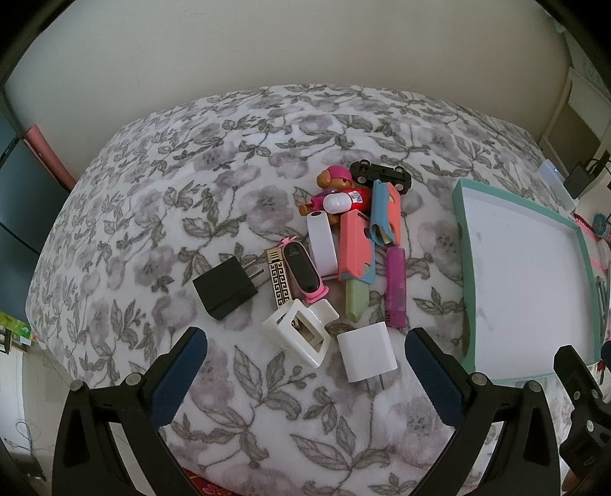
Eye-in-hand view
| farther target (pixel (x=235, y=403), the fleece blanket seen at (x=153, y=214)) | the fleece blanket seen at (x=153, y=214) |
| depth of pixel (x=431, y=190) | 26 cm |
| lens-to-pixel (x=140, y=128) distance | 48 cm |
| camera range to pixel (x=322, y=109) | 36 cm |
